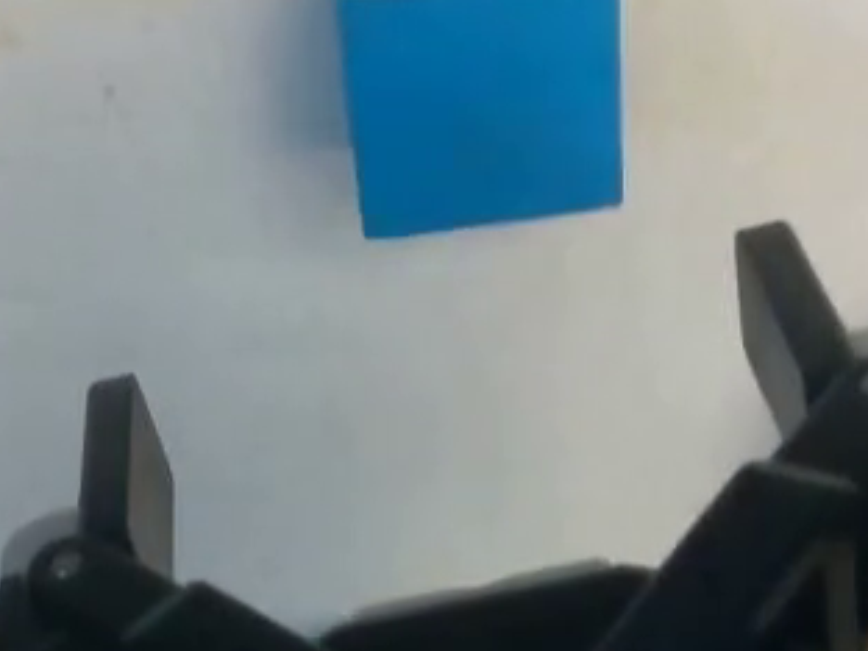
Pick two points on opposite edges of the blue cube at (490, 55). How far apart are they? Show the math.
Actual span ~ 5.0 cm
Edge pixels: (343, 75), (622, 39)
Apparent span = sqrt((622 - 343)**2 + (75 - 39)**2) = 281 px
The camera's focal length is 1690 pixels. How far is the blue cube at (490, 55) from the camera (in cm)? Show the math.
Depth = focal length * actual span / apparent span = 1690 * 5.0 / 281 = 30.1 cm
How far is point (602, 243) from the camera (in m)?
0.380
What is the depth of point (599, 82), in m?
0.308
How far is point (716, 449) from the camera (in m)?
0.410
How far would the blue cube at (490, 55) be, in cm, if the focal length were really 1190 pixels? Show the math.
Depth = focal length * actual span / apparent span = 1190 * 5.0 / 281 = 21.2 cm
